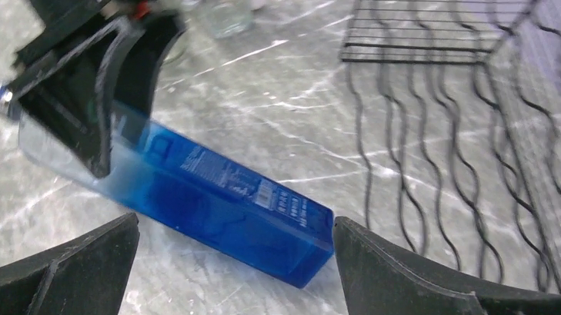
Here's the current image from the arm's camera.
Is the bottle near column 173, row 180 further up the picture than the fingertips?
Yes.
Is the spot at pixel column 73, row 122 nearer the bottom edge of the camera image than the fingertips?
No.
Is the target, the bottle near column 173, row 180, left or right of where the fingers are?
Left.
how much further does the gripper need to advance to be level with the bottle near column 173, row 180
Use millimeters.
86 millimeters.
